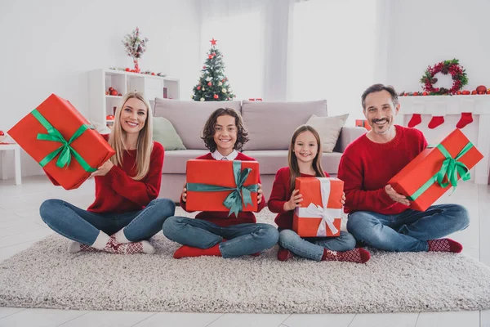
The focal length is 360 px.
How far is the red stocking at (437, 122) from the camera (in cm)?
411.7
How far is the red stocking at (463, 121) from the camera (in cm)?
397.3
